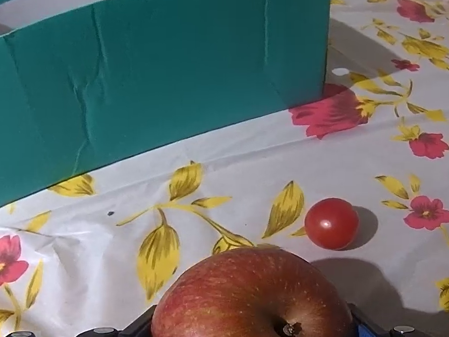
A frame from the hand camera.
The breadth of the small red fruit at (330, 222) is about 26 millimeters.
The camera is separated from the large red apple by 101 millimeters.
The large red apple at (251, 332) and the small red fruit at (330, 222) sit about 93 millimeters from each other.
